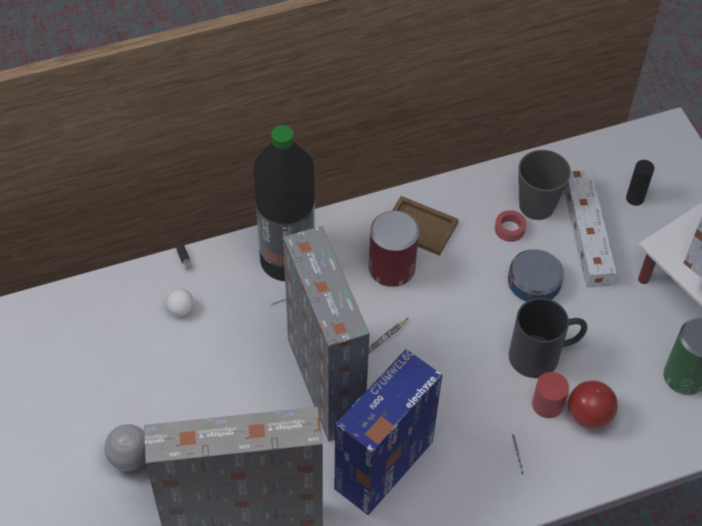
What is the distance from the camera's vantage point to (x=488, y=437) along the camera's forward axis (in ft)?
6.49

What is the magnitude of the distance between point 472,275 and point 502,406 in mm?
235

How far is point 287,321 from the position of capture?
2015 millimetres

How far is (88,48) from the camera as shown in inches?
138.88

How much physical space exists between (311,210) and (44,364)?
466 mm

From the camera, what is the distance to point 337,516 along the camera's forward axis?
190.6 cm

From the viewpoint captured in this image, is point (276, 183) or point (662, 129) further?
point (662, 129)

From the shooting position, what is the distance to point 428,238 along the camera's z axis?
7.130 ft

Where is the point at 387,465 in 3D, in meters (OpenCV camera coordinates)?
(0.050, 0.276, 1.840)

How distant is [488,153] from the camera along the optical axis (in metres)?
2.52

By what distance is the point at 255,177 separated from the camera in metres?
1.95

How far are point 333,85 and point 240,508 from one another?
0.76 meters

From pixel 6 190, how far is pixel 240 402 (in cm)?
51.4

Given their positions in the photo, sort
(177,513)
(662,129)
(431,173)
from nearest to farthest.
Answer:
(177,513) → (662,129) → (431,173)

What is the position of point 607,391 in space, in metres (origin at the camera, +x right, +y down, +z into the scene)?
(0.370, 0.186, 1.952)

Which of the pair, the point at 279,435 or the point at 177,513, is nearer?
the point at 279,435

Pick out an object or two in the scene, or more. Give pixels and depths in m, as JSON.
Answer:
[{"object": "cup", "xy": [543, 177], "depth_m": 2.203}, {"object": "ball", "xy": [125, 447], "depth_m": 1.891}]

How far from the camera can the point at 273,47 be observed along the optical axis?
2.08 m
